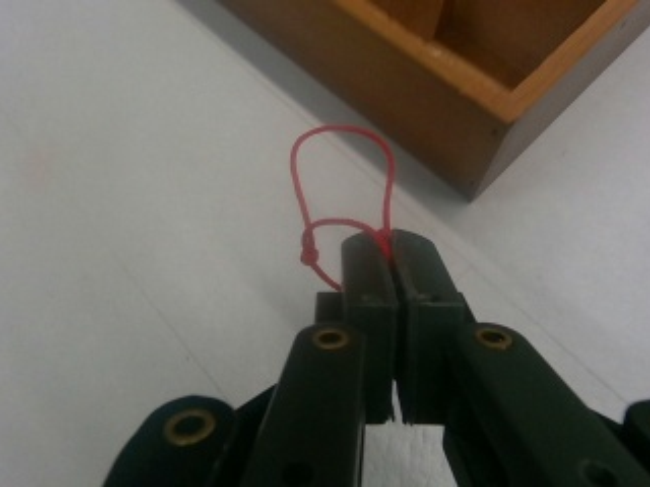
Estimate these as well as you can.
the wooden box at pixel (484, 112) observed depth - 0.122 metres
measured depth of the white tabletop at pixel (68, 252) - 0.176 metres
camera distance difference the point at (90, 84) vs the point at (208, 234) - 0.033 metres
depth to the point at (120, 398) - 0.154 metres
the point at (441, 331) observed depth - 0.075 metres
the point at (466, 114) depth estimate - 0.129 metres
